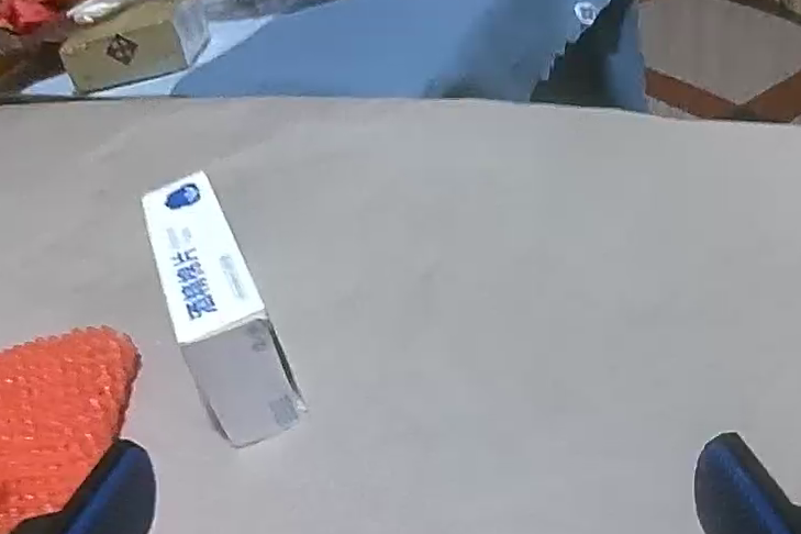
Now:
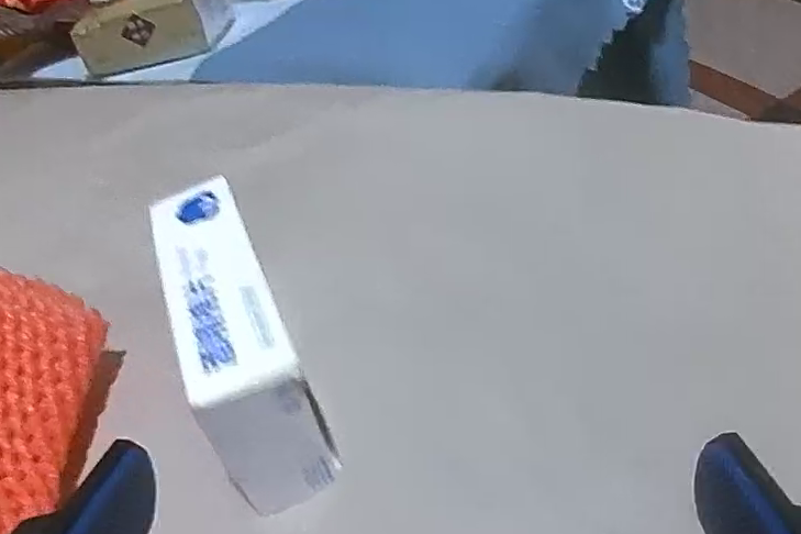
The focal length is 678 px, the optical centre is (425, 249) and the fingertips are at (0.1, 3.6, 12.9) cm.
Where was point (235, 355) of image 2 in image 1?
[215, 305]
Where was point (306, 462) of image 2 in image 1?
[272, 397]
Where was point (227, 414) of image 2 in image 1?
[208, 351]
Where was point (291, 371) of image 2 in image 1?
[260, 315]
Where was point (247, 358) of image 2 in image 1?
[224, 307]
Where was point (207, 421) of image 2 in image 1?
[191, 359]
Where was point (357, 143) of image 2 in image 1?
[323, 147]
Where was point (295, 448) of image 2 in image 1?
[262, 384]
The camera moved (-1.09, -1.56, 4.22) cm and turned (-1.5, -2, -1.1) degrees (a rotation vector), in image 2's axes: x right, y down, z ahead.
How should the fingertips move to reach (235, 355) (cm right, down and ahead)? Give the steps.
Match in image 1: (215, 305)
Lens distortion: small
Corrected for the turn = (215, 305) rotated by (1.5, 2, 1.1) degrees = (240, 283)
Parallax in y = 283 − 355 = -72 px
Pixels from centre = 283 − 249 = 34 px
Depth = (focal length × move down − pixels from centre × move ahead) ÷ parallax = (678 × (-1.56) − 34 × 4.22) ÷ (-72) = (-1057.68 − 143.48) ÷ (-72) = -1201.16 ÷ (-72) = 16.7 cm
Right of the camera ≈ -4.9 cm
Down from the camera ≈ 2.7 cm
From the fingertips = (right, down, depth) − fingertips = (-4.9, 2.7, 16.7) − (0.1, 3.6, 12.9) = (-5.0, -0.9, 3.8) cm
Would the fingertips close on that exact spot? no
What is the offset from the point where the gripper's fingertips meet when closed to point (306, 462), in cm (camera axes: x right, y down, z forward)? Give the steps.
Match in image 1: (272, 397)
Lens distortion: small
Corrected for the turn = (272, 397) rotated by (1.5, 2, 1.1) degrees = (295, 375)
Parallax in y = 375 − 462 = -87 px
Pixels from centre = 375 − 249 = 126 px
Depth = (focal length × move down − pixels from centre × move ahead) ÷ parallax = (678 × (-1.56) − 126 × 4.22) ÷ (-87) = (-1057.68 − 531.72) ÷ (-87) = -1589.4 ÷ (-87) = 18.3 cm
Right of the camera ≈ -3.4 cm
Down from the camera ≈ 6.0 cm
From the fingertips = (right, down, depth) − fingertips = (-3.4, 6.0, 18.3) − (0.1, 3.6, 12.9) = (-3.5, 2.4, 5.4) cm
Would the fingertips close on that exact spot? no
